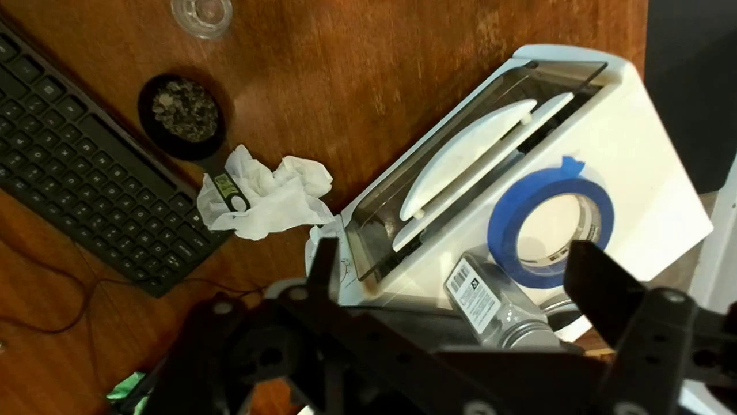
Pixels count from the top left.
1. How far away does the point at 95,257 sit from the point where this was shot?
approximately 51.2cm
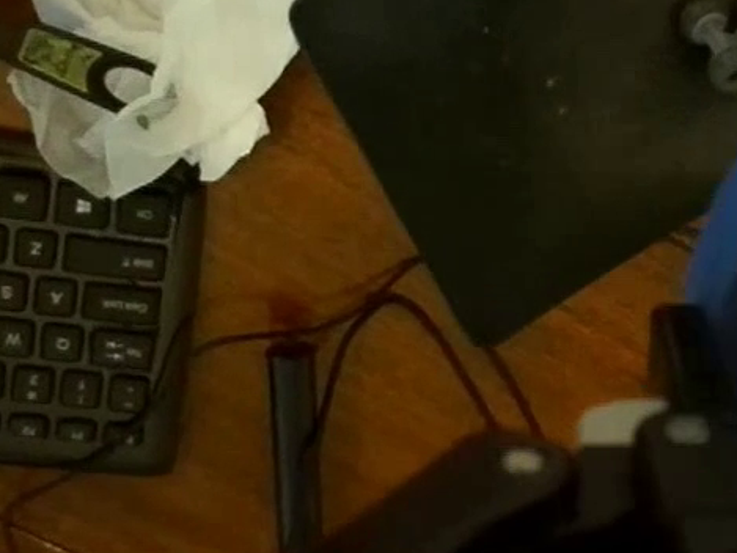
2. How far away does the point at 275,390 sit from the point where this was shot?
approximately 48.6cm
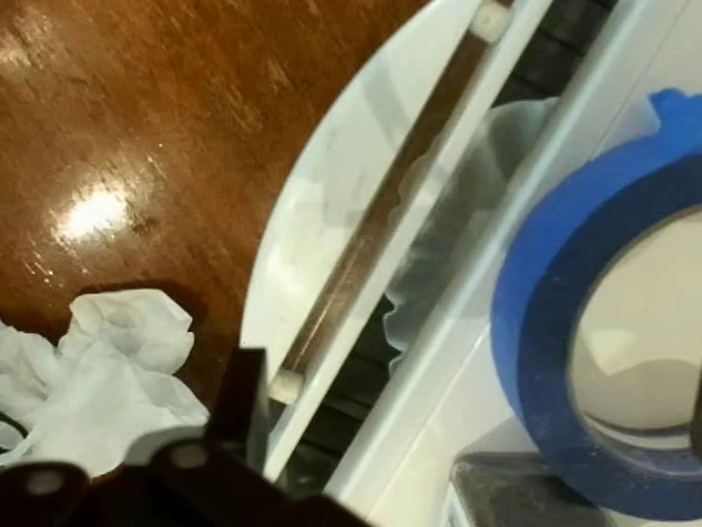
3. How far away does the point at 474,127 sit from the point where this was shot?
approximately 22.7cm
